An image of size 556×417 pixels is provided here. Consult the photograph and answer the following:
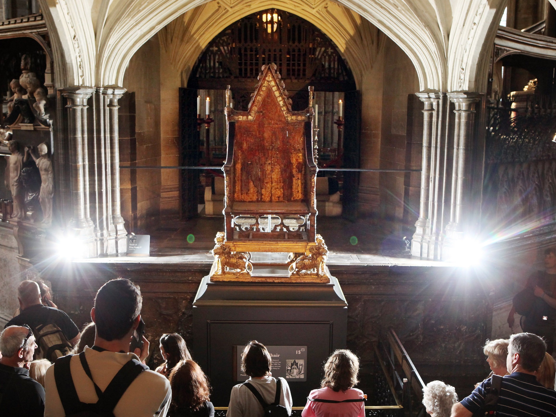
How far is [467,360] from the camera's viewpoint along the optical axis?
6965mm

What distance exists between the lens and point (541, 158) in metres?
7.56

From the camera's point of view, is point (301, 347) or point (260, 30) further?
point (260, 30)

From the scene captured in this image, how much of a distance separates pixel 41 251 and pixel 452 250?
4.70m

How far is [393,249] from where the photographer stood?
298 inches

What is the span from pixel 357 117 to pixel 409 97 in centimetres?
145

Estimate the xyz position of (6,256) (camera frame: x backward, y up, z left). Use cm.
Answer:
(-797, -62, 353)

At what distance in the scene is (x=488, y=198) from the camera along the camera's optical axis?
7.19 meters

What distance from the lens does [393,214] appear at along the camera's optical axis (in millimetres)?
8820

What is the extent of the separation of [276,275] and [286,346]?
2.12 ft

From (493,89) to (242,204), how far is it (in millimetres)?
3288

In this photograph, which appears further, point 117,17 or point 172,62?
point 172,62

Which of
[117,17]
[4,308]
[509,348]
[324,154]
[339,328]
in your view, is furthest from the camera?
[324,154]

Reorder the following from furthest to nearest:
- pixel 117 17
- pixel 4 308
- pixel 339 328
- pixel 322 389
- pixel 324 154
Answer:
pixel 324 154
pixel 4 308
pixel 117 17
pixel 339 328
pixel 322 389

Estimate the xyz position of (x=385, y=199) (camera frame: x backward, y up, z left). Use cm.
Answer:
(-916, 14, -161)

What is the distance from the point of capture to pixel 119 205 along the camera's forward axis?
725cm

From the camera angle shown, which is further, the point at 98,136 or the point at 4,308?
the point at 4,308

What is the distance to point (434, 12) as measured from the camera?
672 centimetres

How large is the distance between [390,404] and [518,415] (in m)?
2.40

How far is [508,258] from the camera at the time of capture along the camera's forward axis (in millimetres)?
7184

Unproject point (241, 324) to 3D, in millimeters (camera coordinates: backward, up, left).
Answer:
(-5352, -1019, 318)

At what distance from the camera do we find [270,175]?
6125mm

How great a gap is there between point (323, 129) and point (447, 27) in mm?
7449
